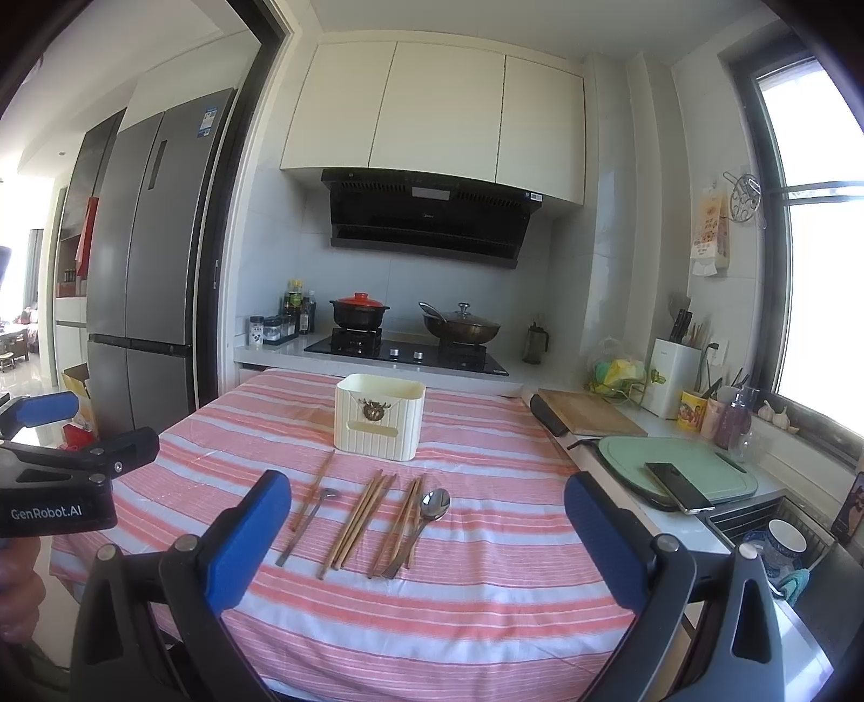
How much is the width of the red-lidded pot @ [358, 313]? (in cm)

That'd be about 21 cm.

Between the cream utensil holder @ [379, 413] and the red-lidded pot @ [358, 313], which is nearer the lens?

Closer: the cream utensil holder

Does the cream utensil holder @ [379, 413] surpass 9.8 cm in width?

yes

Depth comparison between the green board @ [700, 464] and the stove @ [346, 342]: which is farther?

The stove is deeper.

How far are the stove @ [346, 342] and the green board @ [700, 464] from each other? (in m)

Approximately 1.23 m.

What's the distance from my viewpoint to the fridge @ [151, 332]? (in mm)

Close to 977 mm.

